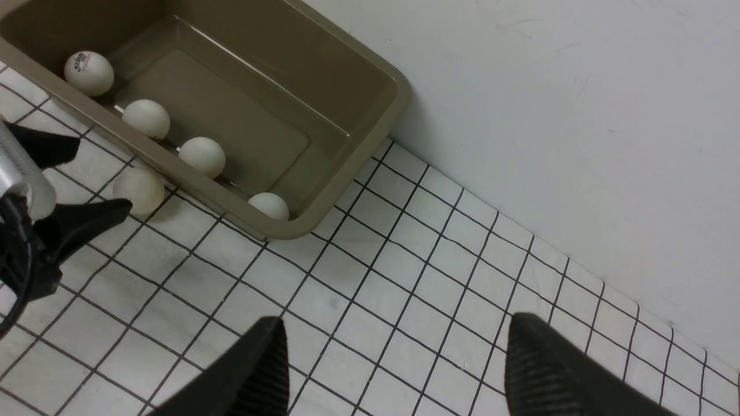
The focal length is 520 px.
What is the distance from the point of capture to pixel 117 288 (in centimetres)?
43.1

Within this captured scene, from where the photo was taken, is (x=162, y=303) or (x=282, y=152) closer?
(x=162, y=303)

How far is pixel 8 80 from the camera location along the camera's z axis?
1.567 feet

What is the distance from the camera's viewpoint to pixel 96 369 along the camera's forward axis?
40.1 centimetres

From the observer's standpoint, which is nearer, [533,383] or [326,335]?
[533,383]

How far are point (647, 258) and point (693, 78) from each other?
22.0cm

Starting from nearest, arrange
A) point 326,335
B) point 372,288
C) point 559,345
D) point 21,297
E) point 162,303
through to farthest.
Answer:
point 559,345
point 21,297
point 162,303
point 326,335
point 372,288

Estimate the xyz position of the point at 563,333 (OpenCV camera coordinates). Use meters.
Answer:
(0.196, 0.126, 0.568)

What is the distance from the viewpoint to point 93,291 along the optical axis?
1.389 ft

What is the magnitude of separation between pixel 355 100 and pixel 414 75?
0.07 metres

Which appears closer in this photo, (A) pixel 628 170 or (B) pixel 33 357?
(B) pixel 33 357

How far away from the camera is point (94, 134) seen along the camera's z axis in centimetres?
48.4

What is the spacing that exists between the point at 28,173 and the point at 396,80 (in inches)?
13.14

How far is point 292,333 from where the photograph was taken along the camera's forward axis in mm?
466

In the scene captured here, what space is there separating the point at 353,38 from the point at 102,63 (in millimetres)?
234

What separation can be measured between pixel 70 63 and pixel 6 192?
0.23 meters

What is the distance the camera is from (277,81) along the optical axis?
57.7 cm

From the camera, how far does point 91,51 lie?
48.0cm

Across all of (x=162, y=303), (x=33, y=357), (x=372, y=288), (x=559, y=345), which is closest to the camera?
(x=559, y=345)

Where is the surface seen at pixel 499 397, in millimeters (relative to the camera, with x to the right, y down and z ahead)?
(114, 174, 508)

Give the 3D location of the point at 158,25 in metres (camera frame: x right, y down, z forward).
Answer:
(-0.234, -0.202, 0.553)

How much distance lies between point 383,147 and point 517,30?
20.6 cm

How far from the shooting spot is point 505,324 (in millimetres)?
549
